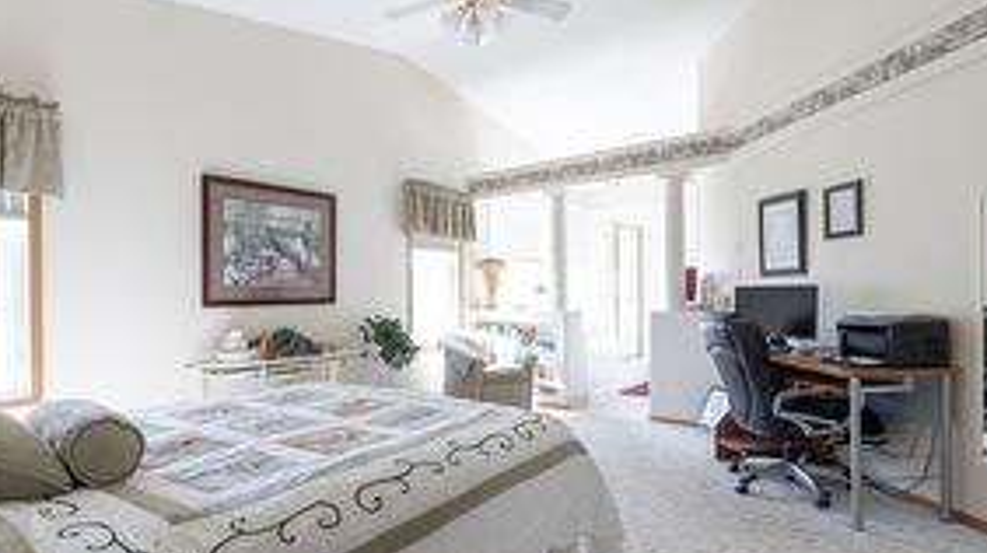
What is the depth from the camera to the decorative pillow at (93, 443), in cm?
149.2
